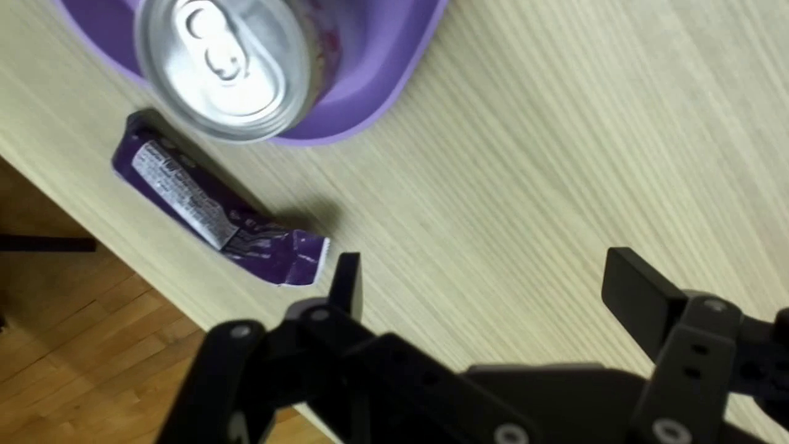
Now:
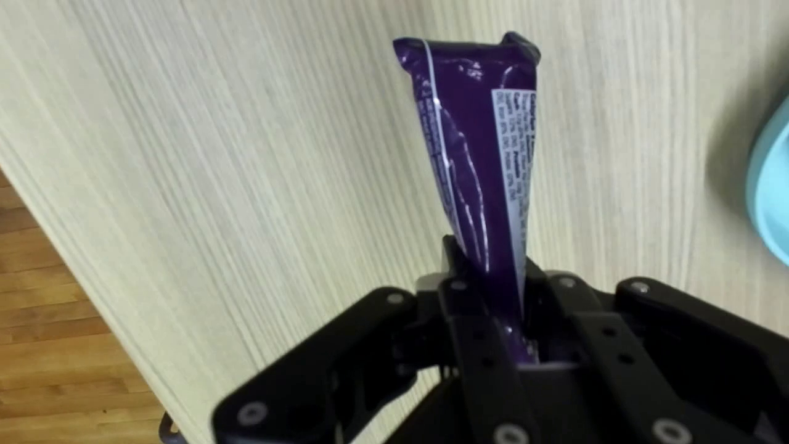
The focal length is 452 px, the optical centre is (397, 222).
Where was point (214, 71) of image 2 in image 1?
[373, 225]
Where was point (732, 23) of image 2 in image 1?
out of view
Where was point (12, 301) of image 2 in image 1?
hidden
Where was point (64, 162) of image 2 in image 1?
hidden
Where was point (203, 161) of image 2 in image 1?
[383, 297]
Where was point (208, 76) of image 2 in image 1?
[369, 230]
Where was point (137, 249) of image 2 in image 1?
hidden
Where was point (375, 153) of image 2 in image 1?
[534, 242]
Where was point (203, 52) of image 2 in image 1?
[360, 213]
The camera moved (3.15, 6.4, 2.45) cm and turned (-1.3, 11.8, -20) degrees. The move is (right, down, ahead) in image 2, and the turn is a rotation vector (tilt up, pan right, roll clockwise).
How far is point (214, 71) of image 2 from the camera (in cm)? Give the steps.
Match in image 1: (373, 225)
Lens distortion: small
With the camera's turn undone = (373, 225) rotated by (1.3, -11.8, 20) degrees = (281, 190)
Shift in y = 190 − 71 = 119 px
Pixels from centre = 190 − 222 = -32 px
Depth = (focal length × move down − pixels from centre × move ahead) / shift = (452 × 6.4 − (-32) × 2.45) / 119 = (2892.8 − (-78.4)) / 119 = 2971.2 / 119 = 25.0 cm
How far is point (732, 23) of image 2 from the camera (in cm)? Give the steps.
Match in image 1: out of view, so can't triangulate
Depth ≈ 22.1 cm
